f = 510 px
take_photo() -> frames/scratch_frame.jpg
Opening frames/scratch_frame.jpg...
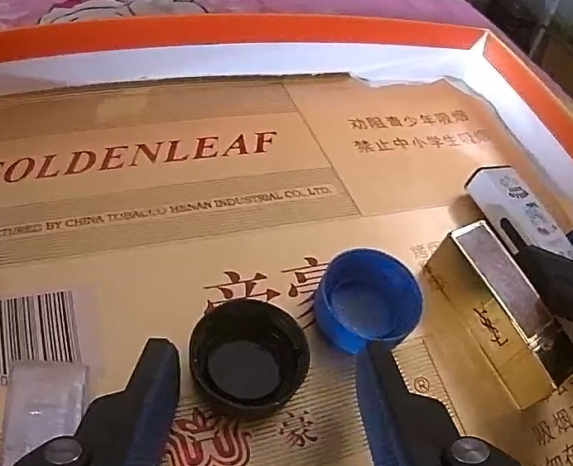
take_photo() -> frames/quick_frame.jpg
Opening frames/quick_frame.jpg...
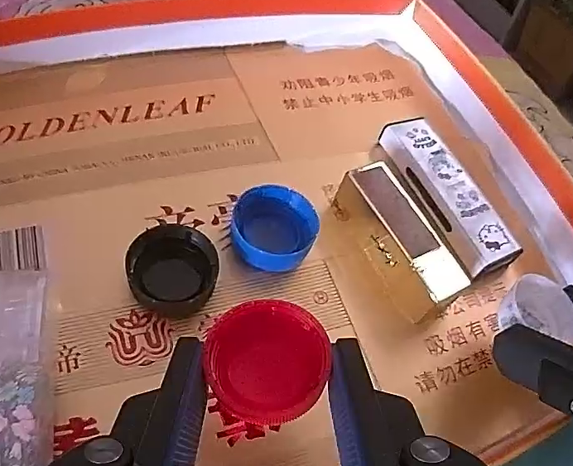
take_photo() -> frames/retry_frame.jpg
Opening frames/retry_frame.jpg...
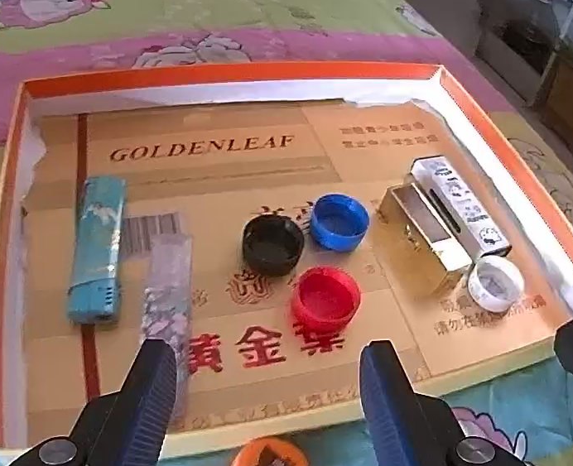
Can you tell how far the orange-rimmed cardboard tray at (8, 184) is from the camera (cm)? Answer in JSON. {"answer_cm": 22.9}
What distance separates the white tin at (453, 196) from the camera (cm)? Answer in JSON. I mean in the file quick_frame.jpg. {"answer_cm": 20.5}
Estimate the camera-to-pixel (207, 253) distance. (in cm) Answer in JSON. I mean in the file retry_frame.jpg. {"answer_cm": 25.3}
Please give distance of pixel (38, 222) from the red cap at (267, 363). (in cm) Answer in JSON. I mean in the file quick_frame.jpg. {"answer_cm": 10.7}
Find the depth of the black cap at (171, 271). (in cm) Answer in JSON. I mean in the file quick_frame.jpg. {"answer_cm": 16.8}
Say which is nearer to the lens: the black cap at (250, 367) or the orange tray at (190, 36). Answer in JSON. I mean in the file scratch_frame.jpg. {"answer": "black cap"}
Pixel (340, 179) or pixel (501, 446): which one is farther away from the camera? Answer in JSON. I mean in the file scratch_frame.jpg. {"answer": "pixel (340, 179)"}
